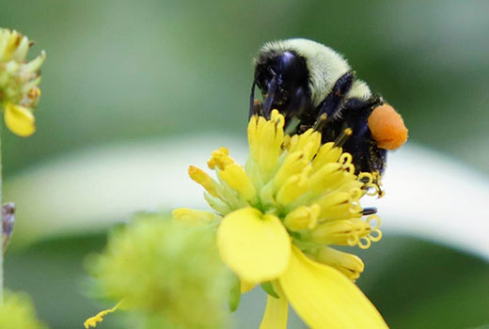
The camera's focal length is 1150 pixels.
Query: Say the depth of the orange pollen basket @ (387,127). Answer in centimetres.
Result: 8.3
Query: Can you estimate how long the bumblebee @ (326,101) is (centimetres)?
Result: 1.2
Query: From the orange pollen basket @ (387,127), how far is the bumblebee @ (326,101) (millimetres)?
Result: 5
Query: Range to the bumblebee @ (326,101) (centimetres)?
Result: 8.5
